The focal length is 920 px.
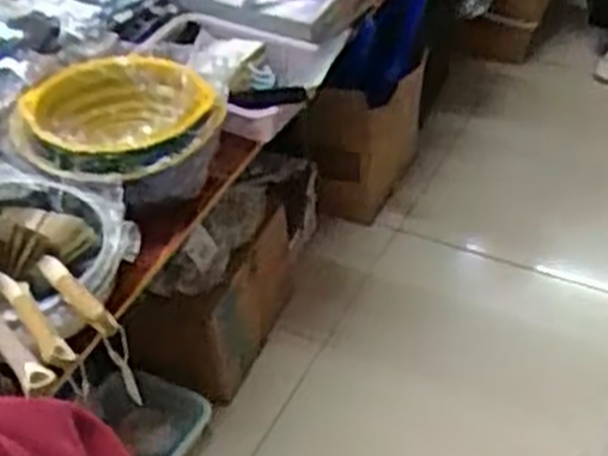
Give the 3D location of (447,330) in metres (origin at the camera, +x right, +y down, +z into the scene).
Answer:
(0.295, 0.211, 1.857)

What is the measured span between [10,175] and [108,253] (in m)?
0.242

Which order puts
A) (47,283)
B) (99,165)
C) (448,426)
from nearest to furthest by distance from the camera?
(47,283) < (99,165) < (448,426)

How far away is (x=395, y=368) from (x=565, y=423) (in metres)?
0.380

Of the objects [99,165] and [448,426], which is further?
[448,426]

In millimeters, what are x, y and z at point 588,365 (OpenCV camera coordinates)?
(536, 257, 1667)

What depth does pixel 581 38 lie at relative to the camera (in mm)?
2695

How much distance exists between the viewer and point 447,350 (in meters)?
1.828

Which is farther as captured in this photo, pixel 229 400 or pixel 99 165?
pixel 229 400

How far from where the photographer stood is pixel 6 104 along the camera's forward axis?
1573 mm

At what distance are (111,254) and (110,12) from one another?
663 millimetres

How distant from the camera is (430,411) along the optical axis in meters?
1.770

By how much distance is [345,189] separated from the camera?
2167 mm

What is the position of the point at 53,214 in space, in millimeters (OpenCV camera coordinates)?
(-343, -12, 1368)

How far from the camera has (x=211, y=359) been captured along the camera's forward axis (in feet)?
5.782

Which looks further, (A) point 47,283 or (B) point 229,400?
(B) point 229,400

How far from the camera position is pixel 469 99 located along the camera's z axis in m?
2.922

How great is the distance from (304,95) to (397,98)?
554 millimetres

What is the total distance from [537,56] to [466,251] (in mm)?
824

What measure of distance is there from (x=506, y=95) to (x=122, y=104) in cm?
151.4

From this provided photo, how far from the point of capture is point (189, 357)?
1759 millimetres

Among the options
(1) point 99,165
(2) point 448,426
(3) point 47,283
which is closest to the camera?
(3) point 47,283

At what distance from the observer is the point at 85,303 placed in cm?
112.5
